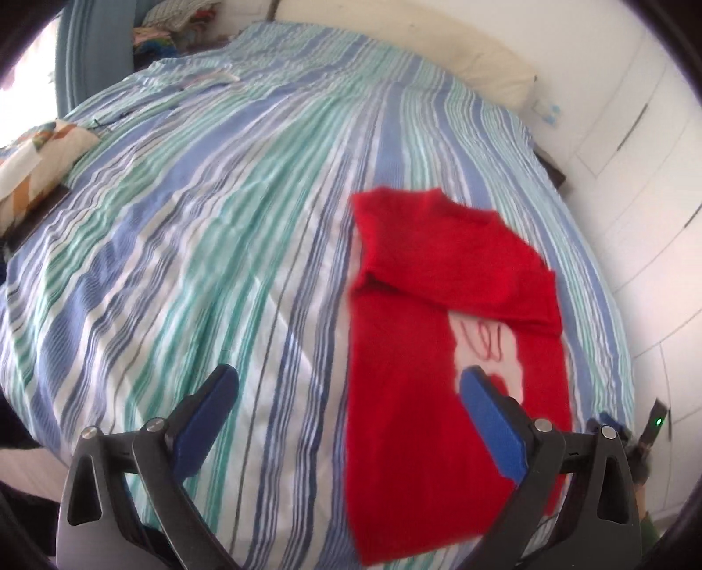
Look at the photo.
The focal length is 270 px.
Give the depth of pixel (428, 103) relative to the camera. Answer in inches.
About 35.4 inches.
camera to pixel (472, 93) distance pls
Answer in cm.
The camera is 105.7 centimeters from pixel (472, 93).
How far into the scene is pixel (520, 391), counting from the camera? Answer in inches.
Close to 10.5 inches.
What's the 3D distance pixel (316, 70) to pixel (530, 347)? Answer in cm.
Just about 109.6 centimeters.
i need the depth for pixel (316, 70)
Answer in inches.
About 30.6 inches from the camera.
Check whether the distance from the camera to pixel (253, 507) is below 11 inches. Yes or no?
Yes
